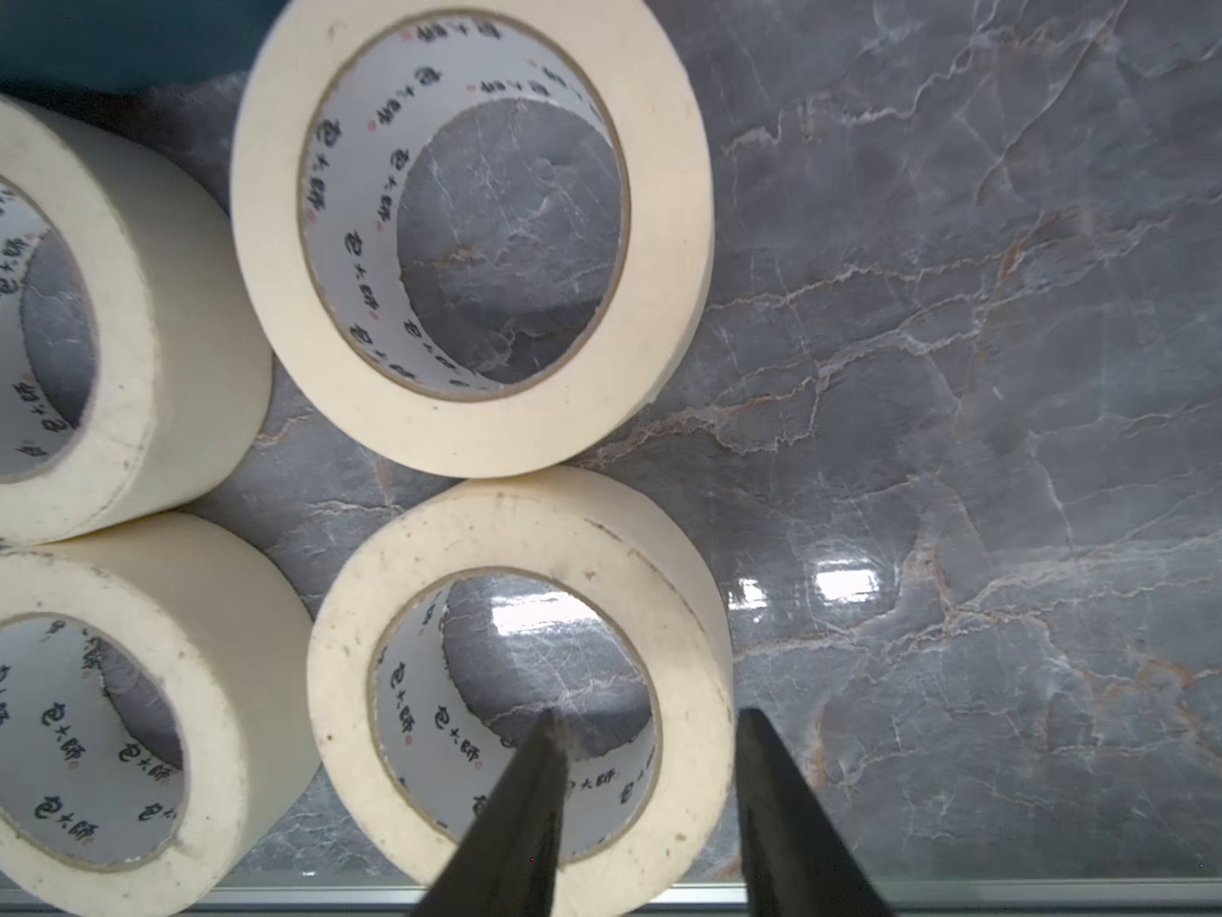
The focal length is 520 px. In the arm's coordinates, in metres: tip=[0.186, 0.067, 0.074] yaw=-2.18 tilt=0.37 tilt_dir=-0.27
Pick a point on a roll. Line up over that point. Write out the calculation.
Roll: pixel (95, 479)
Going straight down, the gripper lands at: (661, 656)
Offset right in the picture ≈ -0.156 m
Offset up in the picture ≈ 0.035 m
Picture right, in the arm's axes = (cos(yaw), sin(yaw)) = (cos(-2.18), sin(-2.18)) = (-0.572, -0.820)
Picture up, in the arm's axes = (-sin(yaw), cos(yaw)) = (0.820, -0.572)
Move = offset right · picture right + offset up · picture up = -0.156 · (-0.572, -0.820) + 0.035 · (0.820, -0.572) = (0.118, 0.108) m
New position = tip + move = (0.186, 0.067) + (0.118, 0.108) = (0.304, 0.175) m
Distance to move = √(0.118² + 0.108²) = 0.160 m
Lined up already (within 0.02 m)? 0.160 ≥ 0.02, so no
